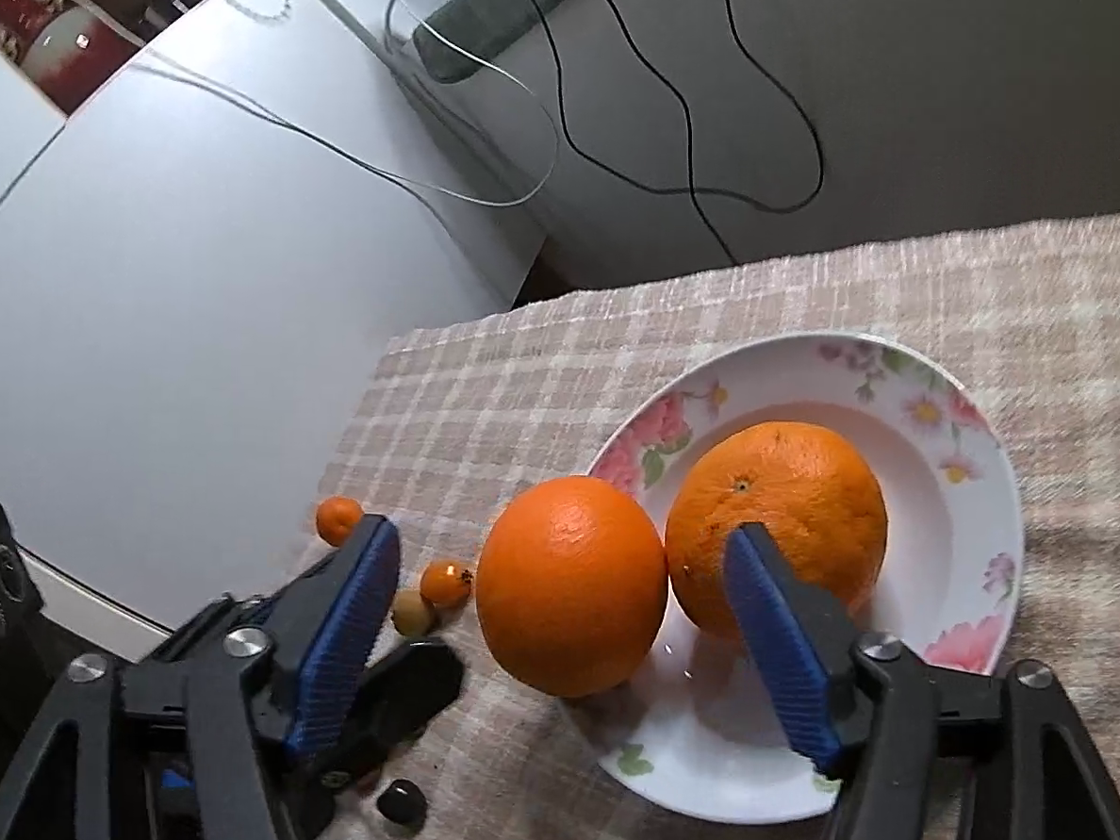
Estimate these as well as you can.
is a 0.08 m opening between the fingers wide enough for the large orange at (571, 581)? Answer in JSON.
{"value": true}
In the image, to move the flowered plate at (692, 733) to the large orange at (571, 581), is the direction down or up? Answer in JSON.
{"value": "up"}
